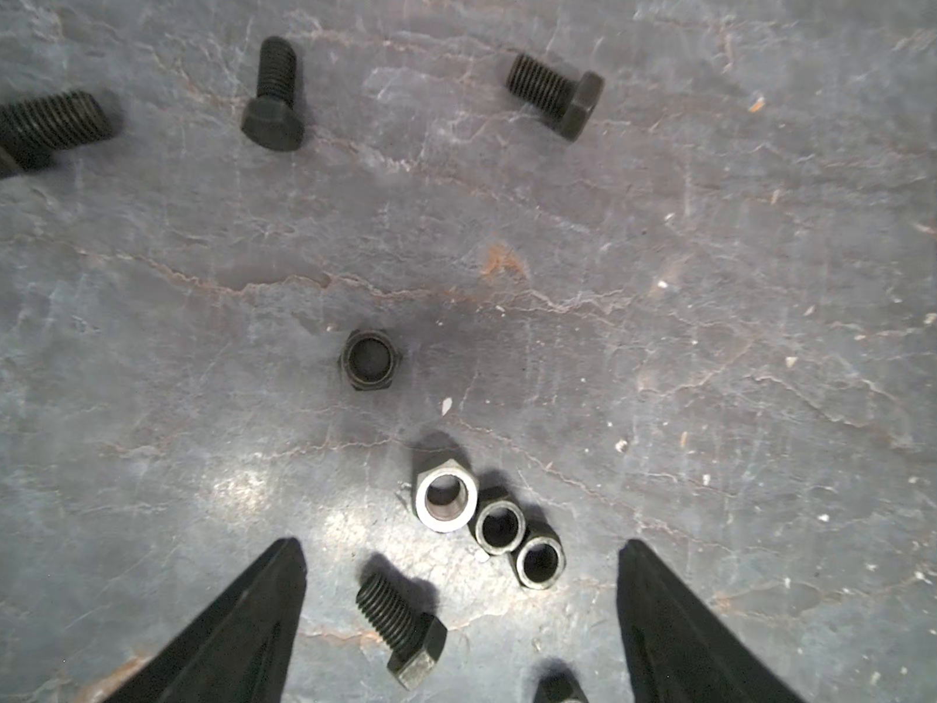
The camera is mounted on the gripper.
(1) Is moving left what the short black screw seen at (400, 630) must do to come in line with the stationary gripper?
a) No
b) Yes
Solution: a
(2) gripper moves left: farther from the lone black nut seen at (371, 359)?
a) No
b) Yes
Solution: a
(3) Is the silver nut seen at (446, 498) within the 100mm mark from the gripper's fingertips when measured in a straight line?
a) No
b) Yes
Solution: b
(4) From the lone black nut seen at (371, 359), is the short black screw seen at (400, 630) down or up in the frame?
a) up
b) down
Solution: b
